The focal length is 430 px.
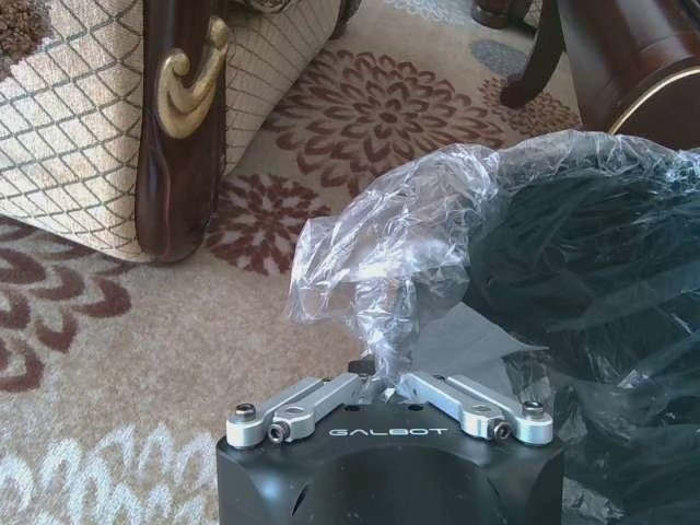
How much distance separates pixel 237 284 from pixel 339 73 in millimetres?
657

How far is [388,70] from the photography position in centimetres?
109.8

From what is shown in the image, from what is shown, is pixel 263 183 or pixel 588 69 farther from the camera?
pixel 263 183

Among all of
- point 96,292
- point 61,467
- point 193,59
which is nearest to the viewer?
point 193,59

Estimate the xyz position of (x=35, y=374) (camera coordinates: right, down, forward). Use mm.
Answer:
(-352, 118, 474)

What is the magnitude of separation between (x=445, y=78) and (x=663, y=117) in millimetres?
825

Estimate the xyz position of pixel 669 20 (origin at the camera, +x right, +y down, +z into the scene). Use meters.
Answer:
(0.305, -0.239, 0.412)

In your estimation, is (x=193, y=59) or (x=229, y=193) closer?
(x=193, y=59)

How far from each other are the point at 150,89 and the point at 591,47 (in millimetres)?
489

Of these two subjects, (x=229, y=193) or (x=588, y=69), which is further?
(x=229, y=193)

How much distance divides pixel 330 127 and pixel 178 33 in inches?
21.09

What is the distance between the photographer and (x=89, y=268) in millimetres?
567

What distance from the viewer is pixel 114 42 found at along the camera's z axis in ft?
1.131

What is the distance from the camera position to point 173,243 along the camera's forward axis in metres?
0.519

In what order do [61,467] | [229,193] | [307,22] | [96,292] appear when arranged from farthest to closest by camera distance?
[307,22] > [229,193] > [96,292] > [61,467]

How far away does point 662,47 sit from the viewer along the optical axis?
0.402m

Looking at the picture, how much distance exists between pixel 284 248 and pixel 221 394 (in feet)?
0.801

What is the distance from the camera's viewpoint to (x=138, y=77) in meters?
0.369

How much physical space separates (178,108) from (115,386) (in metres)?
0.315

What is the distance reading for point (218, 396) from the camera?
50.8 cm

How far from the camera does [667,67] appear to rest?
388 mm

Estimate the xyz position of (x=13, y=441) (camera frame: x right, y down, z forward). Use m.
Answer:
(-0.343, 0.175, 0.433)

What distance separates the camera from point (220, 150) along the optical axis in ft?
1.768
